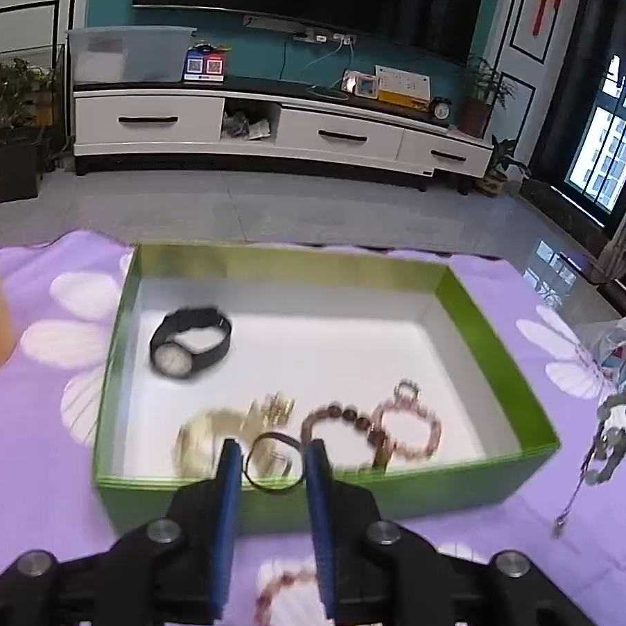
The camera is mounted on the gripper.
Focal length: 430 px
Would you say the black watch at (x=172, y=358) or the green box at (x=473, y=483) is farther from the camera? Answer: The black watch
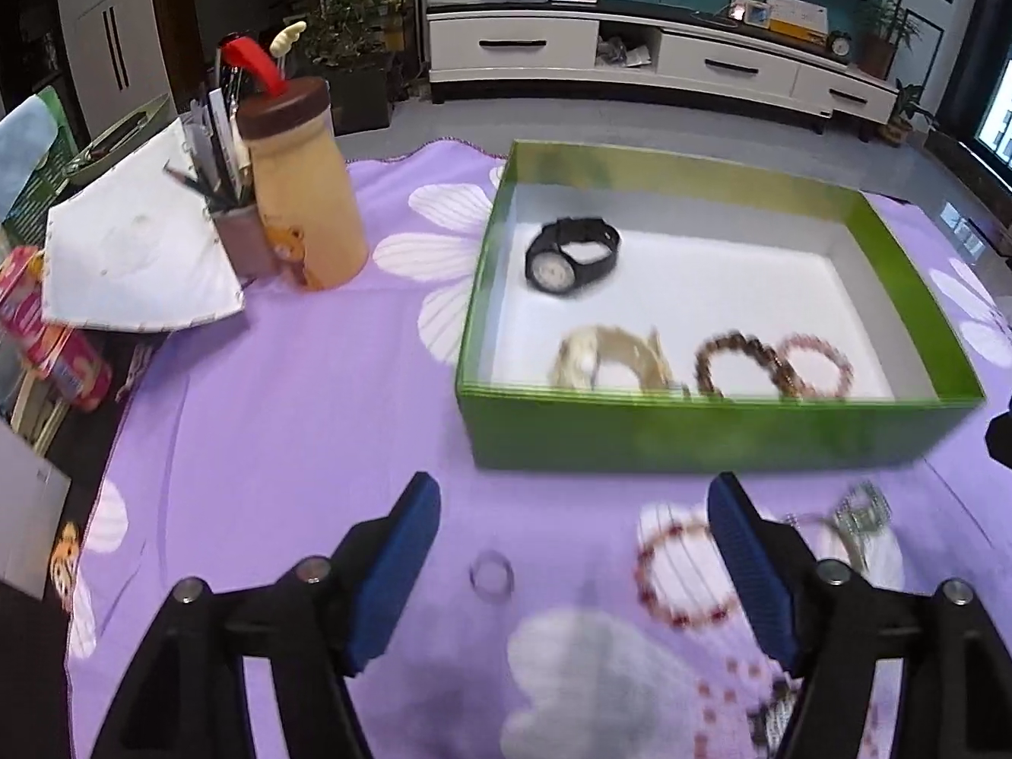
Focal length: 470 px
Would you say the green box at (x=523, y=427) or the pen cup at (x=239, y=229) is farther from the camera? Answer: The pen cup
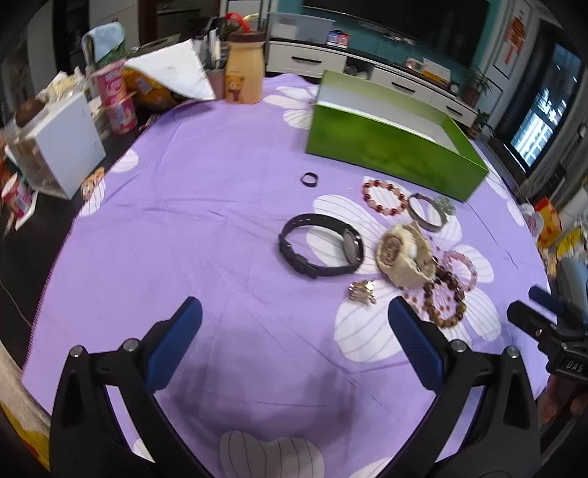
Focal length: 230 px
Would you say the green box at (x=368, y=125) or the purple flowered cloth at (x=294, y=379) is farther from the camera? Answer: The green box
